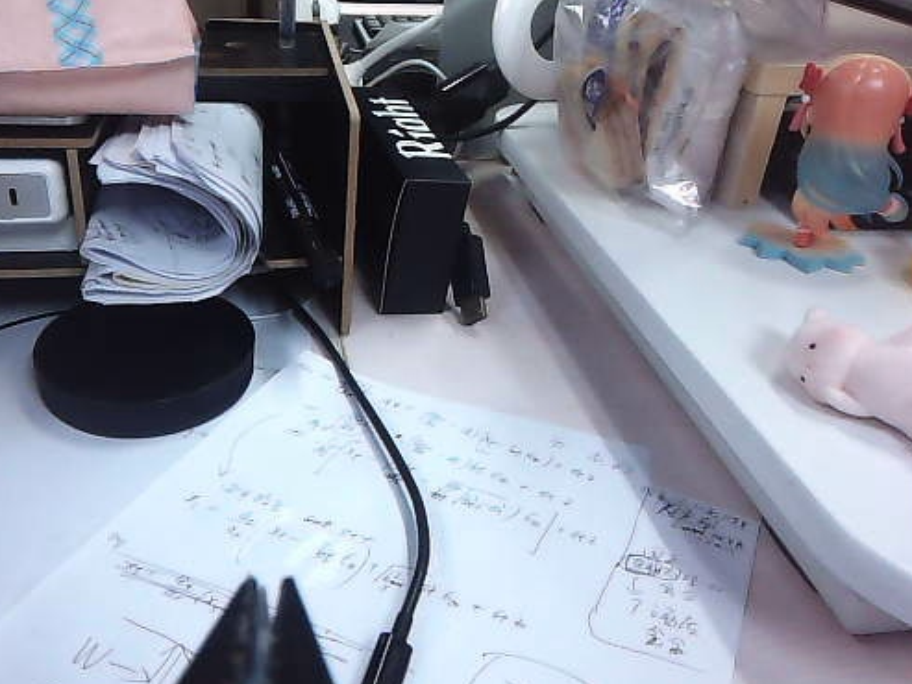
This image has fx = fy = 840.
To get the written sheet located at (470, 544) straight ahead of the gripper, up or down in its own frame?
down
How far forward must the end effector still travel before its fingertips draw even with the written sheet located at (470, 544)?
approximately 15.3 centimetres
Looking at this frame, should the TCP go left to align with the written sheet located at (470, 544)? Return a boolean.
false
